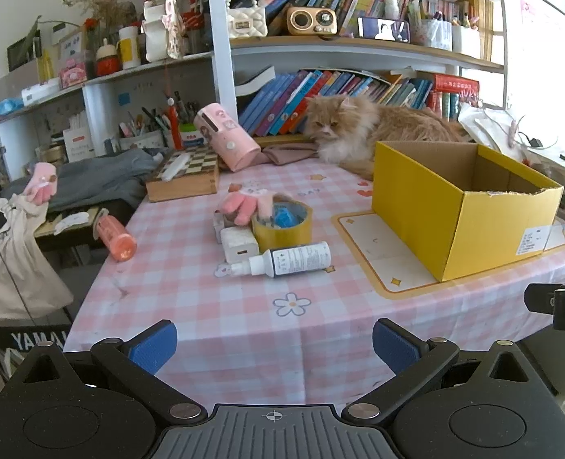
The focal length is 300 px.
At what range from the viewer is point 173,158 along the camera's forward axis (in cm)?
70.9

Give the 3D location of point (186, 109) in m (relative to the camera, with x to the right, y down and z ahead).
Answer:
(-0.309, -0.397, 0.909)

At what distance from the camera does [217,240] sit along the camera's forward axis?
42.9 centimetres

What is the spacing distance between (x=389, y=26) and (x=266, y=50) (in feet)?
1.197

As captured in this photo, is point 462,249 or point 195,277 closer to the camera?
point 462,249

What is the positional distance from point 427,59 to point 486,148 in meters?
0.602

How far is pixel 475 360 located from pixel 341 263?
30.2 cm

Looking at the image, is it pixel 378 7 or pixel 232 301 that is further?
pixel 378 7

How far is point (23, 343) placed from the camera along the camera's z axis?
73.6cm

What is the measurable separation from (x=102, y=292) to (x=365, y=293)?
13.01 inches

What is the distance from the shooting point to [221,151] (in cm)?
67.1

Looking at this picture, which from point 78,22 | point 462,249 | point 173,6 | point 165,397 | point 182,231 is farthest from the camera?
point 78,22

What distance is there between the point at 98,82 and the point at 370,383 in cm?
100.5

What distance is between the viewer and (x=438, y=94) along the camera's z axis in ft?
2.862

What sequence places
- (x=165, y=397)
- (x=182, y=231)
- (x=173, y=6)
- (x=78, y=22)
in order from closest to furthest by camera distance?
1. (x=165, y=397)
2. (x=182, y=231)
3. (x=173, y=6)
4. (x=78, y=22)

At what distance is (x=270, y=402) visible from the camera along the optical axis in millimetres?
355

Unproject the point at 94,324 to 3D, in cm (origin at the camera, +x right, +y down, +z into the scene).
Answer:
(-21.9, 10.8, 29.5)

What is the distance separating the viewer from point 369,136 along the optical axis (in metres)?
0.679

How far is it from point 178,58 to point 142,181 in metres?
0.340

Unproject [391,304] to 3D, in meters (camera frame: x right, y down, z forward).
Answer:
(0.119, 0.080, 0.309)

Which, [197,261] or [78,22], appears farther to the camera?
[78,22]

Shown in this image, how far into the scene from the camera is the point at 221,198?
584 millimetres

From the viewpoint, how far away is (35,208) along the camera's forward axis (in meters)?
0.547
